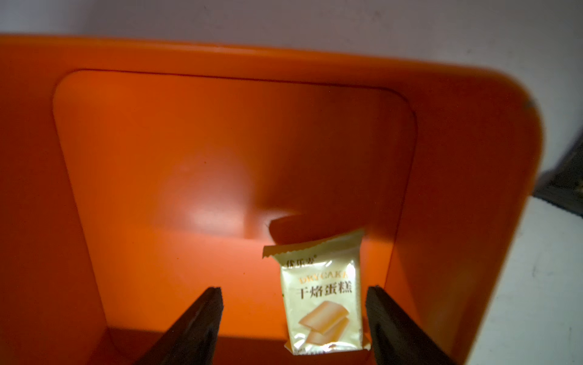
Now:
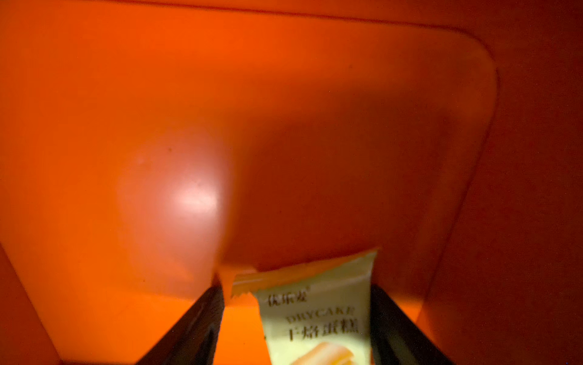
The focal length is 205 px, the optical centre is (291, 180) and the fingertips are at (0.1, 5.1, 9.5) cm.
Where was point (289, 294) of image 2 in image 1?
[301, 260]
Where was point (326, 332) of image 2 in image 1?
[328, 292]
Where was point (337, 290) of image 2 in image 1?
[336, 258]
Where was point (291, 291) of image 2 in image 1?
[303, 258]
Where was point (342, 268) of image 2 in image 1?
[339, 242]
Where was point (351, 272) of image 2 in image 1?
[345, 245]
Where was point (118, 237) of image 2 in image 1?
[166, 225]
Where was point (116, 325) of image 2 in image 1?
[154, 297]
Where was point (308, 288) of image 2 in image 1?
[315, 256]
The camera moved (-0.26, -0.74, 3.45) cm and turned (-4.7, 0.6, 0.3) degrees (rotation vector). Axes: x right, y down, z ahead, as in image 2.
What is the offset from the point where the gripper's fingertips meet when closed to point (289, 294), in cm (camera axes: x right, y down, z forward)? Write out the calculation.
Same point in image 1: (301, 260)
Lens distortion: small
Corrected for the turn = (301, 260) rotated by (4.7, -0.6, -0.3) degrees = (299, 241)
Shift in y = 241 - 294 = -53 px
Pixels from centre = 241 - 180 = 61 px
Depth = (focal length * move down - pixels from centre * move ahead) / shift = (205 * (-0.74) - 61 * 3.45) / (-53) = (-151.7 - 210.45) / (-53) = -362.15 / (-53) = 6.8 cm
Right of the camera ~ -0.1 cm
Down from the camera ~ 3.5 cm
Offset = (right, down, depth) - fingertips = (-0.1, 3.5, 6.8) - (0.1, 5.1, 9.5) = (-0.2, -1.6, -2.7) cm
Would closing now pinch that exact spot? no
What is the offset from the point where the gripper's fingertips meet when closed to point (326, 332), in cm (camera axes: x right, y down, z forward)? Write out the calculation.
Same point in image 1: (328, 292)
Lens distortion: small
Corrected for the turn = (328, 292) rotated by (4.7, -0.6, -0.3) degrees = (325, 271)
Shift in y = 271 - 332 = -61 px
Pixels from centre = 271 - 180 = 91 px
Depth = (focal length * move down - pixels from centre * move ahead) / shift = (205 * (-0.74) - 91 * 3.45) / (-61) = (-151.7 - 313.95) / (-61) = -465.65 / (-61) = 7.6 cm
Right of the camera ~ 1.3 cm
Down from the camera ~ 5.3 cm
Offset = (right, down, depth) - fingertips = (1.3, 5.3, 7.6) - (0.1, 5.1, 9.5) = (1.2, 0.2, -1.9) cm
Would closing now pinch that exact spot? yes
